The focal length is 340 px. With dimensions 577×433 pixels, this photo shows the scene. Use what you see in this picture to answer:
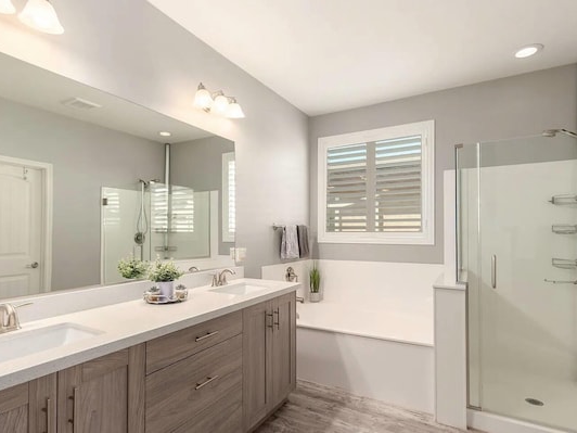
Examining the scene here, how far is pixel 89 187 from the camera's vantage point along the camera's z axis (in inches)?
66.6

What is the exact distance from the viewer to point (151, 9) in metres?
2.05

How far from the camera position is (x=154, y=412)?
135 centimetres

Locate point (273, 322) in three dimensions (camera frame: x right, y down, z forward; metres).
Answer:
(-0.10, 0.69, 2.21)

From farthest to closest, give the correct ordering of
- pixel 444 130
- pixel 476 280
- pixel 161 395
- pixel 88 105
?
pixel 444 130 > pixel 476 280 > pixel 88 105 > pixel 161 395

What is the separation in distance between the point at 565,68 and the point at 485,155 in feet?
4.02

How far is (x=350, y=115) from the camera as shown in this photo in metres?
3.86

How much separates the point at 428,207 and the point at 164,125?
261 centimetres

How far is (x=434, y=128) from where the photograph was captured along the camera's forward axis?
344cm

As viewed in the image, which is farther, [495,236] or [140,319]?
[495,236]

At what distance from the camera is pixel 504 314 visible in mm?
2540

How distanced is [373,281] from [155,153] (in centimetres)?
260

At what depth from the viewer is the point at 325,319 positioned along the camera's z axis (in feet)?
10.3

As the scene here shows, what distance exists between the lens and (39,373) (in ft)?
3.15

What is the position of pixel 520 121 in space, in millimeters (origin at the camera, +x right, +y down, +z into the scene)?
(2067, -854, 3129)

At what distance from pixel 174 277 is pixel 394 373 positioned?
181 cm

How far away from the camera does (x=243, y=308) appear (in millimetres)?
1911

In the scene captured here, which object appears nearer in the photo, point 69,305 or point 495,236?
point 69,305

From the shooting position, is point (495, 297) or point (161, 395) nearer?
point (161, 395)

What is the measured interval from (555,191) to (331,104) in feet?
7.05

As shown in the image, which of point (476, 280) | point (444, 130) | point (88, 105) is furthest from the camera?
point (444, 130)

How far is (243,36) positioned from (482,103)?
90.8 inches

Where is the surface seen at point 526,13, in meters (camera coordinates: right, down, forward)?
(1.51, -1.29, 2.23)
